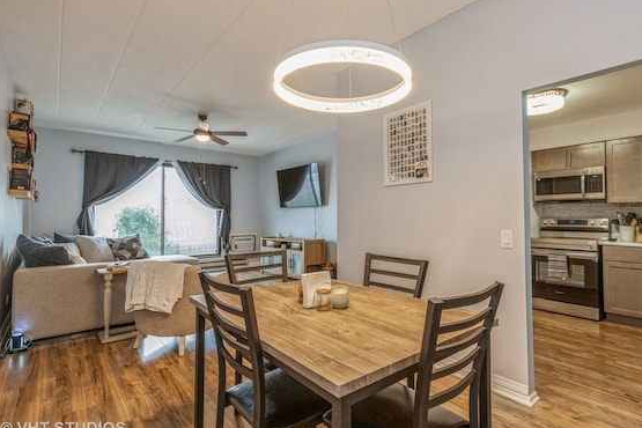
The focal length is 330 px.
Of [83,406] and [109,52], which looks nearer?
[83,406]

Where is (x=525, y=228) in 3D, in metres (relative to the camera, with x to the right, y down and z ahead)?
(1.27, 0.09, 2.03)

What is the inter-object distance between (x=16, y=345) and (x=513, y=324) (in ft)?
12.8

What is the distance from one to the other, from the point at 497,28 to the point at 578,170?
115 inches

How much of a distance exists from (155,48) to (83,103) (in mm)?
2053

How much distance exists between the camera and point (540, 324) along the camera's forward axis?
356cm

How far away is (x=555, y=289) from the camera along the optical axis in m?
3.93

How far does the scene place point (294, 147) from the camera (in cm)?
655

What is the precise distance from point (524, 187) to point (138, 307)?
10.0 ft

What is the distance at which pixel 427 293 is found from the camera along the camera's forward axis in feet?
8.57

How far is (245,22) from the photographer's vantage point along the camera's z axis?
97.8 inches

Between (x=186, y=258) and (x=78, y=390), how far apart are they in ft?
6.29

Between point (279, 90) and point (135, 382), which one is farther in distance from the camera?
point (135, 382)

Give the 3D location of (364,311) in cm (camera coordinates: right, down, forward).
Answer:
(21, 46, 158)

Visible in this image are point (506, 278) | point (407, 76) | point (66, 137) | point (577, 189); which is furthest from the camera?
point (66, 137)

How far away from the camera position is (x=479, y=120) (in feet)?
7.36

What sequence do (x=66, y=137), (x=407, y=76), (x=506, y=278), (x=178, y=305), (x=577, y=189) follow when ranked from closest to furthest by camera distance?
(x=407, y=76) → (x=506, y=278) → (x=178, y=305) → (x=577, y=189) → (x=66, y=137)

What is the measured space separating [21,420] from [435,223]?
2.87 m

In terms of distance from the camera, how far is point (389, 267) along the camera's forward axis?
2856 mm

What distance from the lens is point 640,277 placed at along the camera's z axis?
11.2 feet

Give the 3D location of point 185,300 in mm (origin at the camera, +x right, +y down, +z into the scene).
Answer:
(-1155, 736, 2918)

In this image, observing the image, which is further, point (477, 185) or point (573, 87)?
point (573, 87)

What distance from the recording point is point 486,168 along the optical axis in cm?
221
